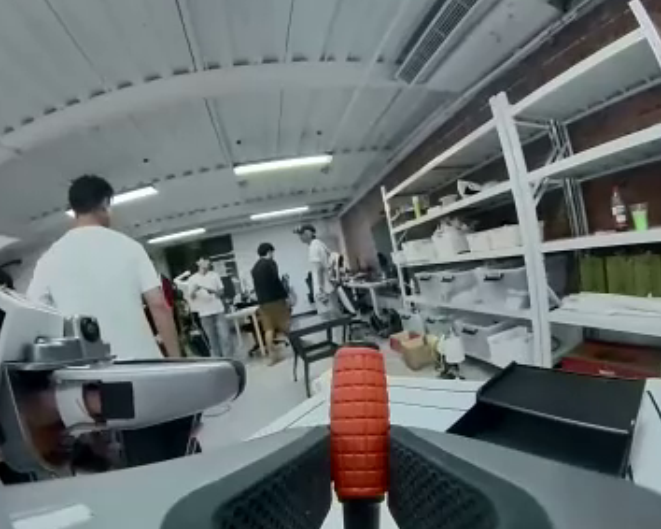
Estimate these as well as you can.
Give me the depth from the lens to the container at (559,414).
The depth of the container at (559,414) is 29.1 centimeters.
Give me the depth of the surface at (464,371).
The depth of the surface at (464,371) is 227.9 centimeters.
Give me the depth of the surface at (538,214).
The depth of the surface at (538,214) is 194.5 centimeters.
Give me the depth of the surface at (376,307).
The depth of the surface at (376,307) is 445.7 centimeters.
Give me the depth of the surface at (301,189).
The depth of the surface at (301,189) is 555.6 centimeters.
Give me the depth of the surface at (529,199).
The depth of the surface at (529,199) is 144.3 centimeters.
